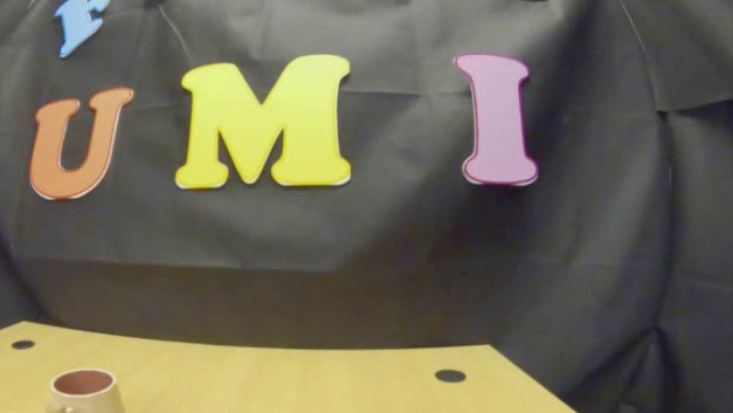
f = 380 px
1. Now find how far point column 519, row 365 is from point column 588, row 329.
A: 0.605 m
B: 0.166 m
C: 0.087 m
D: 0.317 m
B: 0.166 m
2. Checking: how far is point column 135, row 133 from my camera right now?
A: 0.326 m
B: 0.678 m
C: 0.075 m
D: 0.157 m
B: 0.678 m
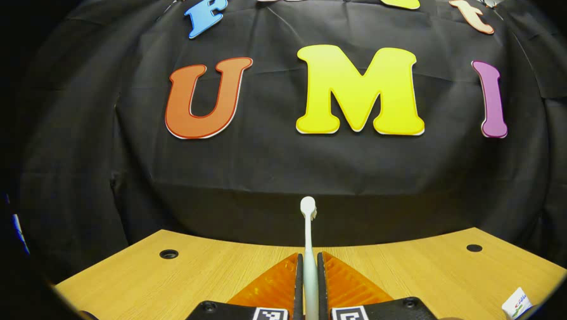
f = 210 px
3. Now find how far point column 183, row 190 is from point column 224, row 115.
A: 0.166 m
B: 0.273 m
B: 0.273 m
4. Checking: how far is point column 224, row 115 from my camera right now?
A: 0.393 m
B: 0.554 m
B: 0.554 m
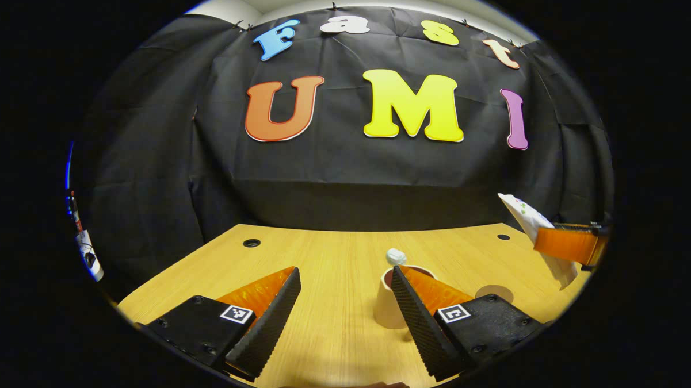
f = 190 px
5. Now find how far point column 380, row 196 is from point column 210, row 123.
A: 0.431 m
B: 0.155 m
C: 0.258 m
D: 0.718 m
D: 0.718 m
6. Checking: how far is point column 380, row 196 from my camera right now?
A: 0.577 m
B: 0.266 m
A: 0.577 m
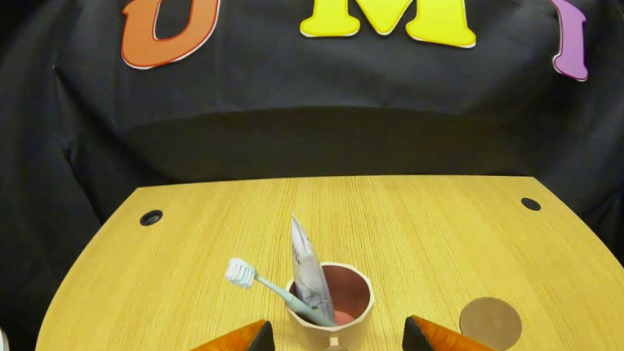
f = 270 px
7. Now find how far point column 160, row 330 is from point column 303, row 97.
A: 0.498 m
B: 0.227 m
A: 0.498 m
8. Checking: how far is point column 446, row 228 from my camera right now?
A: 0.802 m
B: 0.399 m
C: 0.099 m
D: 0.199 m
B: 0.399 m
